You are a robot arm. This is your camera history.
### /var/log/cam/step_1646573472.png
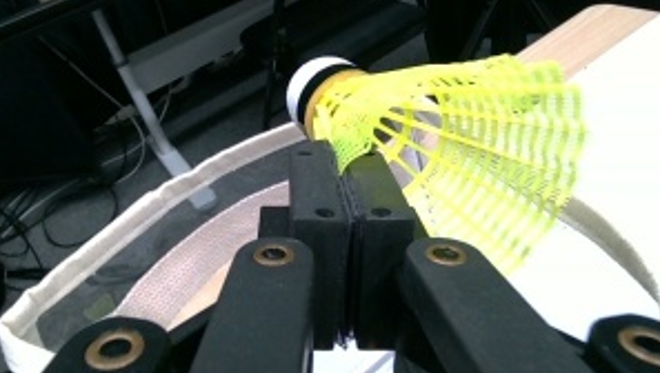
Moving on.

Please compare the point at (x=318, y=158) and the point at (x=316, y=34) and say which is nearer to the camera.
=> point at (x=318, y=158)
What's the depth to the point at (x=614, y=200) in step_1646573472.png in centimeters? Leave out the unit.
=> 39.4
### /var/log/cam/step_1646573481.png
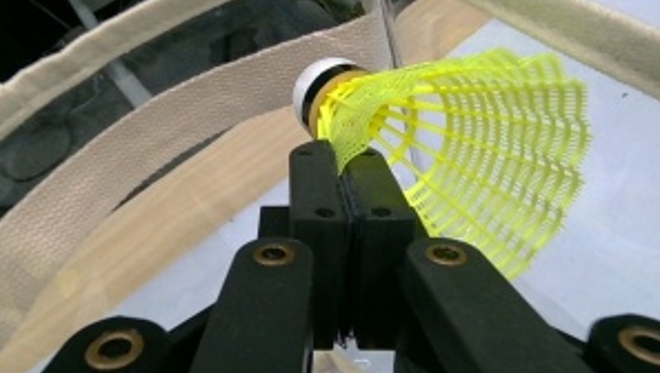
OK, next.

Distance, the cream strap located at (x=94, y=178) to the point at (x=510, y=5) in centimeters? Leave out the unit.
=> 14.3
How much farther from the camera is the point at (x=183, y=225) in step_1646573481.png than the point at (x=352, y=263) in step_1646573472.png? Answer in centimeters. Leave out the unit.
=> 25.2
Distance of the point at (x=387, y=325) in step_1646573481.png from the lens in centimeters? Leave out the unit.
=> 8.8
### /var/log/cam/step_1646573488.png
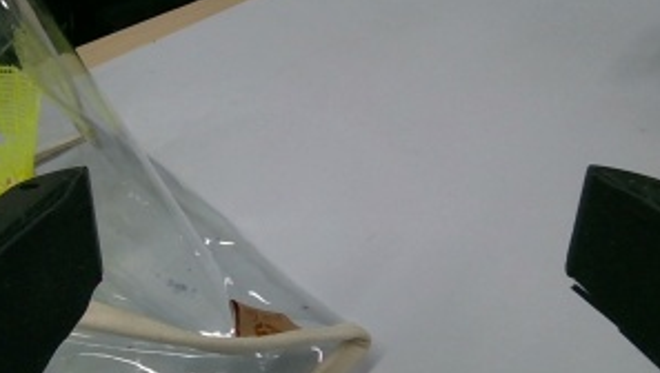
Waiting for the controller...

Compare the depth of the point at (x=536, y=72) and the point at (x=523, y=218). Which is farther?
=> point at (x=536, y=72)
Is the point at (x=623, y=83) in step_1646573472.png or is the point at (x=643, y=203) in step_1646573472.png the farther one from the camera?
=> point at (x=623, y=83) in step_1646573472.png
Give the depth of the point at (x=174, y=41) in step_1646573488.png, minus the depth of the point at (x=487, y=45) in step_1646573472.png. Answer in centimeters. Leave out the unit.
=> -122.4
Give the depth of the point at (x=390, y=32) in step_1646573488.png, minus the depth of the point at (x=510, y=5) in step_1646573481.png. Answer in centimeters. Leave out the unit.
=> 34.1
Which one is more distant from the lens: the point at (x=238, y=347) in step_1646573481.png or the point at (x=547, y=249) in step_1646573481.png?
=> point at (x=547, y=249) in step_1646573481.png
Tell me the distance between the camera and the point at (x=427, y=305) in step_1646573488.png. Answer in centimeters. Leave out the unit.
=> 22.3
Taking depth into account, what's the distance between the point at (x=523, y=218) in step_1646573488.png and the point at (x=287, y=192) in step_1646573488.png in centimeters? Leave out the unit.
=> 13.0
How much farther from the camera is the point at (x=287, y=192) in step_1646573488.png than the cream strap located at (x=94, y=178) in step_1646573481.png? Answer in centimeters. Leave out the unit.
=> 11.2
